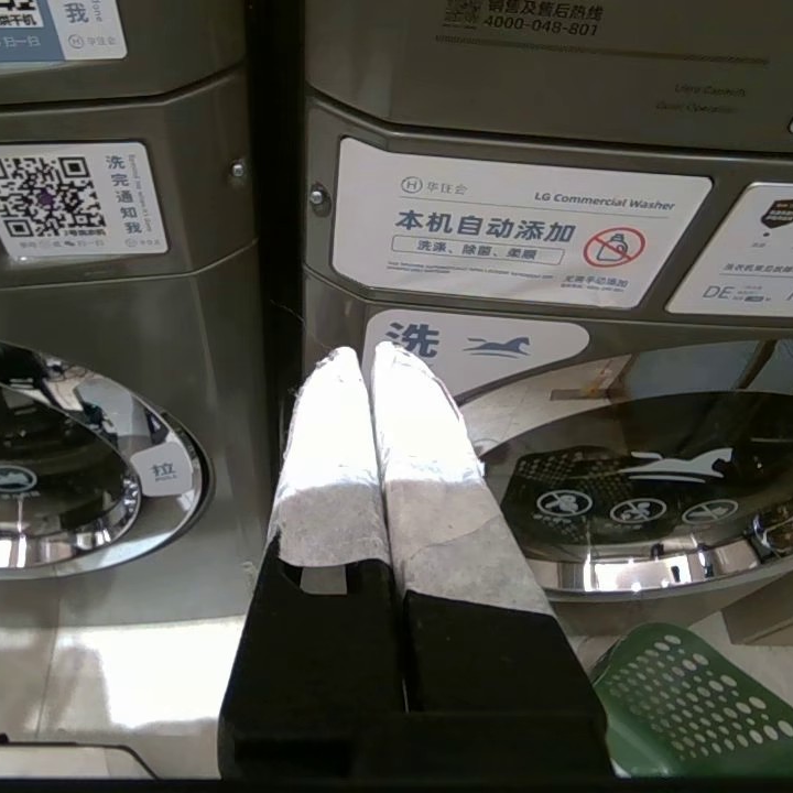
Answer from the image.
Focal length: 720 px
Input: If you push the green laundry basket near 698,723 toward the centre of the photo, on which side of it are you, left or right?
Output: right
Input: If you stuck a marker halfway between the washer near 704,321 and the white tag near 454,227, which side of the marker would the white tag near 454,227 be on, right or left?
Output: left
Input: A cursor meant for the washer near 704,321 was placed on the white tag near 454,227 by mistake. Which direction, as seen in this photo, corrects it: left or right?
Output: right
